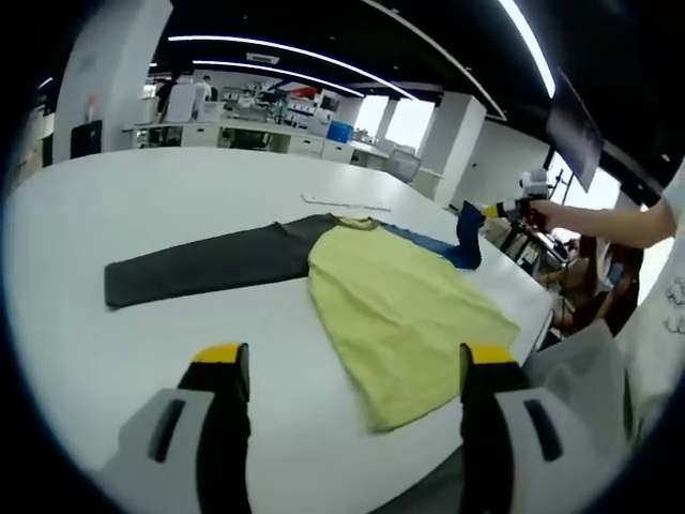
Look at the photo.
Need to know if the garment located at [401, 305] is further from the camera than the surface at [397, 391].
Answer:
Yes.
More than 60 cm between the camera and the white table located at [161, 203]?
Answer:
No.
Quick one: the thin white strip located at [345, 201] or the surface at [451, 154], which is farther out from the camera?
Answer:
surface at [451, 154]
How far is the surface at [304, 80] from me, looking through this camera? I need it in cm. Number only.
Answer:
530.9
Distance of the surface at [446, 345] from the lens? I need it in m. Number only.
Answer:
0.283
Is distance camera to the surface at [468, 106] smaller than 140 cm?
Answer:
No.
